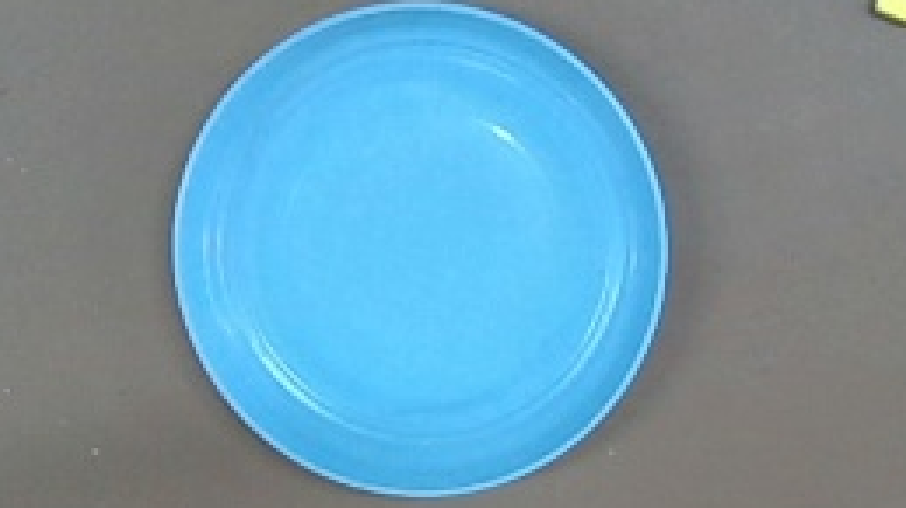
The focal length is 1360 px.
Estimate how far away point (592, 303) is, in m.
0.558
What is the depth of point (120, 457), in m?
0.589
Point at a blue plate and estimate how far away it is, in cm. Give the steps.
Pixel: (421, 250)
Edges: (421, 1), (421, 495)
Span in pixels = 495 − 1 = 494 px
True span ≈ 19.9 cm
Distance = focal length × true span ÷ span in pixels = 1360 × 19.9 ÷ 494 = 54.8 cm
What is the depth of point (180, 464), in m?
0.589
